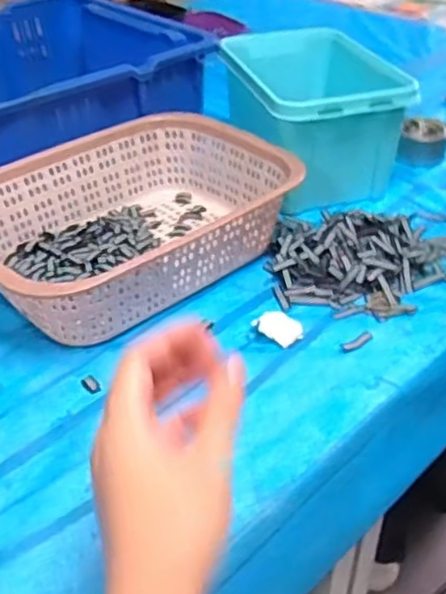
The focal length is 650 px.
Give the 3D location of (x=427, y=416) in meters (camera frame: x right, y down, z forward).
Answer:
(0.212, 0.124, 0.674)

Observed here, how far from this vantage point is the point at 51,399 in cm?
61.1

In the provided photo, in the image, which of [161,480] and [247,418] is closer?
[161,480]

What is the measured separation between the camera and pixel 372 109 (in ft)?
2.55

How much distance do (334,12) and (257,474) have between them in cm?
132.0

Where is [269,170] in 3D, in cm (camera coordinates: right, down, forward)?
(5.6, -15.4, 78.9)

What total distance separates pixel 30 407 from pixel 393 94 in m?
0.55

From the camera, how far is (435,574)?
3.741ft

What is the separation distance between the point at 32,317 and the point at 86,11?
0.69 meters

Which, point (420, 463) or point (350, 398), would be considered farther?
point (420, 463)

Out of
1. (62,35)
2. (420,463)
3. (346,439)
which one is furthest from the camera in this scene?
(62,35)

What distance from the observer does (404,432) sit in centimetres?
64.7

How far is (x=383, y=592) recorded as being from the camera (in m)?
1.21

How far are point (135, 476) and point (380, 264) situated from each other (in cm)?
49.0

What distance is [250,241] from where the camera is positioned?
29.34 inches

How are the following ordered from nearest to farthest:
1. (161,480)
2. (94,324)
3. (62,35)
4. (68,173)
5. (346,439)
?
(161,480), (346,439), (94,324), (68,173), (62,35)

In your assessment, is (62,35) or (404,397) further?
(62,35)

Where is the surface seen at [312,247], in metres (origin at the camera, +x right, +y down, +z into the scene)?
(0.105, -0.058, 0.761)

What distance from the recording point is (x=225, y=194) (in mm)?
860

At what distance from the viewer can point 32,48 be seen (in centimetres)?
115.4

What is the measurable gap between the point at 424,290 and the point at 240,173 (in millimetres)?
273

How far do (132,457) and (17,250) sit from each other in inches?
20.98

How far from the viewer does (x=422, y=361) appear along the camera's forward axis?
2.120 feet
